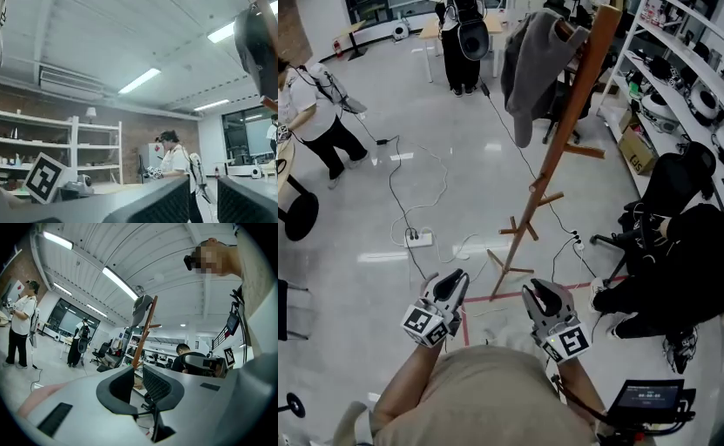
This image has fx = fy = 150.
The garment near (258, 50) from the point at (209, 14), distance, in meters? Reply in plain English. Close to 1.76 m.
Estimate the real-world distance between the point at (155, 94) and the point at (179, 89). In meters, please. Reply in plain English. Approximately 0.72 m.
What's the camera depth reading for the garment near (258, 50), in meters? Reply in plain English. Approximately 0.26 m.
At what distance from the camera does the point at (155, 94) appear, in meters? Reply in plain English. Close to 4.31 m.
distance camera the point at (179, 89)
In meters, please. Reply in plain English. Roughly 3.92 m.
does the camera sit more than 1 m from the point at (208, 57)
Reply YES or NO. YES
